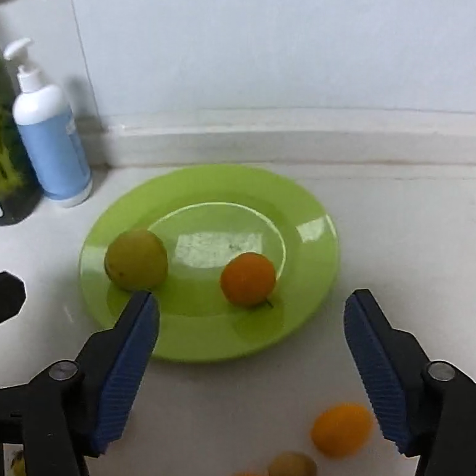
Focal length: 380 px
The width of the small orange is four centimetres.
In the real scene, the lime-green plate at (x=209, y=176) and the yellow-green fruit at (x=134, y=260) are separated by fourteen centimetres, point to point.
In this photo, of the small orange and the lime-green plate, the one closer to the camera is the small orange.
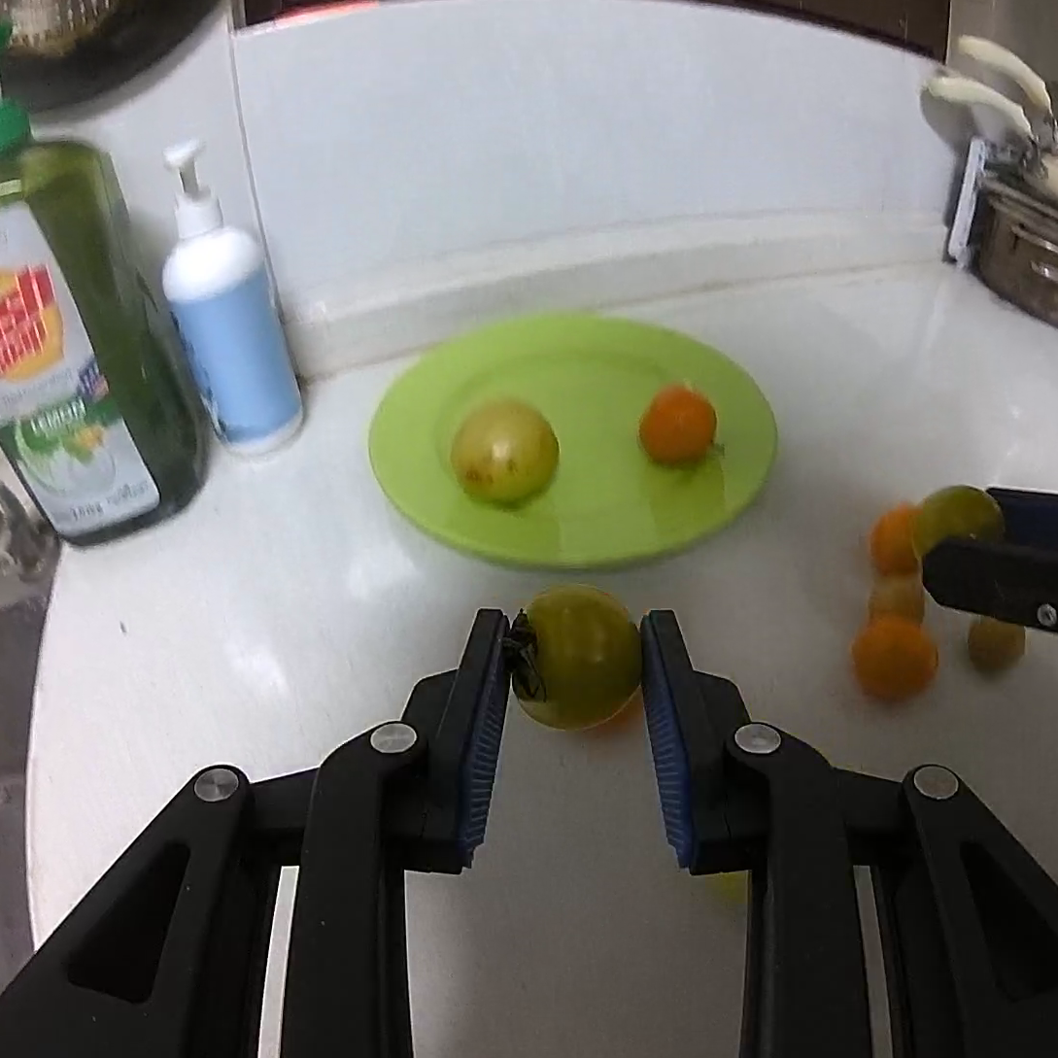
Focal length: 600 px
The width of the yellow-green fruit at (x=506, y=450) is five centimetres.
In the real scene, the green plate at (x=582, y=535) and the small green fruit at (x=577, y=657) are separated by sixteen centimetres, point to point.
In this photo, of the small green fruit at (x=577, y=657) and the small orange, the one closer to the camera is the small green fruit.
